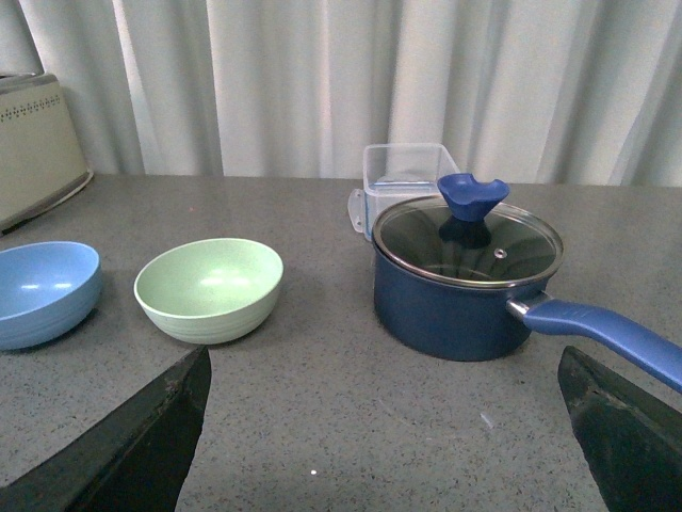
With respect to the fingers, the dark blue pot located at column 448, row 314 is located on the right.
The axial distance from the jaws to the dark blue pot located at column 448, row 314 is 7.9 inches.
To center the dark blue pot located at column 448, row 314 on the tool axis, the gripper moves 3.1 inches right and 5.5 inches down.
